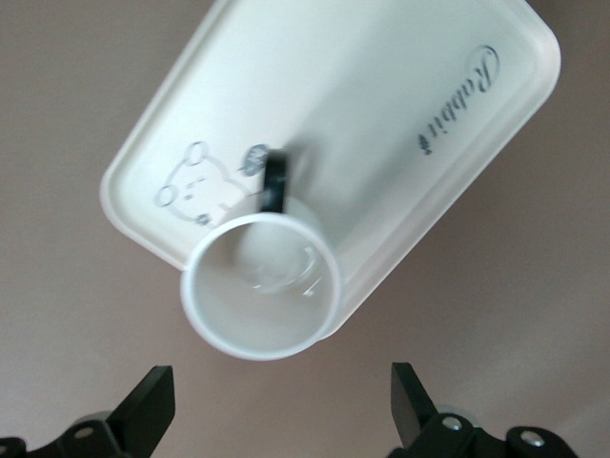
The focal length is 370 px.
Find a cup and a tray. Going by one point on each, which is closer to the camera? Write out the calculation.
Cup: at (261, 285), depth ≈ 30.6 cm
Tray: at (393, 99), depth ≈ 27.5 cm
Comparison: 27.5 < 30.6
Closer: tray
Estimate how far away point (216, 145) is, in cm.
27.7
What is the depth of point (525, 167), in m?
0.296
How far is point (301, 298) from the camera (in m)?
0.302
